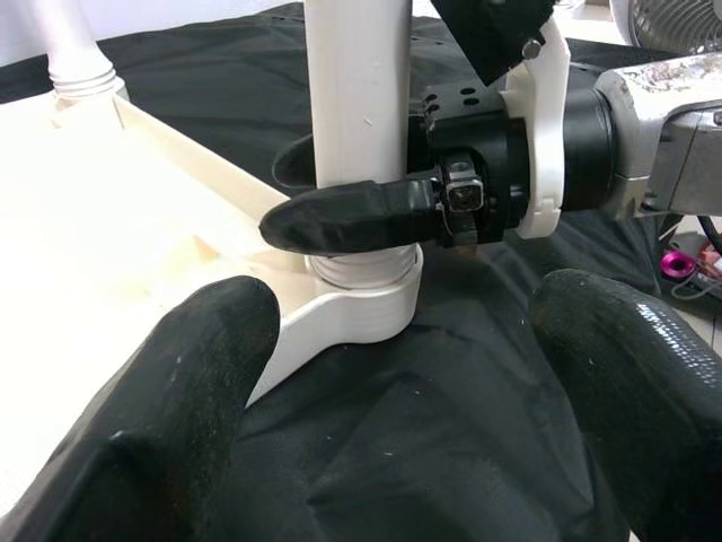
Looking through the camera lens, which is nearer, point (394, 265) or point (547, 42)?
point (547, 42)

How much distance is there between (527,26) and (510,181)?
51 millimetres

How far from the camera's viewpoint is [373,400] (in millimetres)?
197

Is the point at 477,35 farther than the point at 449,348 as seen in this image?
No

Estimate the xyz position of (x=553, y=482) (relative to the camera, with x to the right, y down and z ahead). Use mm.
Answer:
(69, 78, 170)

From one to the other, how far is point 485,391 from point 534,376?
0.024 metres

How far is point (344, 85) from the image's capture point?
0.154 metres

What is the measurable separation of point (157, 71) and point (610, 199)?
0.504 meters

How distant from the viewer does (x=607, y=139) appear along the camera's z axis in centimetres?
16.0

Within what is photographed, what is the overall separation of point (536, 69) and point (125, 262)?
215mm

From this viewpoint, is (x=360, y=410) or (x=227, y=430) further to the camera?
(x=360, y=410)

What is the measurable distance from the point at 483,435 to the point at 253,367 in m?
0.129

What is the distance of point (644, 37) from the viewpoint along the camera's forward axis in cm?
42.0

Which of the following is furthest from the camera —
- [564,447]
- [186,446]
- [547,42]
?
[564,447]

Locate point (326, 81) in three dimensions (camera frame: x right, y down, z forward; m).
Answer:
(-0.013, -0.064, 0.156)

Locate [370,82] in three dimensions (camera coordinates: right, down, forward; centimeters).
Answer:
(0.1, -6.3, 15.3)

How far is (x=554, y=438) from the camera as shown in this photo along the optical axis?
0.182 meters

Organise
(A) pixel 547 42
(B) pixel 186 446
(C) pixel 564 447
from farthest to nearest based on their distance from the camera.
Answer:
(C) pixel 564 447, (A) pixel 547 42, (B) pixel 186 446

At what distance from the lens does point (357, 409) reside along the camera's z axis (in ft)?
0.635

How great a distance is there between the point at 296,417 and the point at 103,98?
1.033 ft

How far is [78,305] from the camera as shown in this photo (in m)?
0.224

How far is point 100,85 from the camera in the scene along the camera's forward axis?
1.169 ft

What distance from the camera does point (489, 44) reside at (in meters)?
0.129
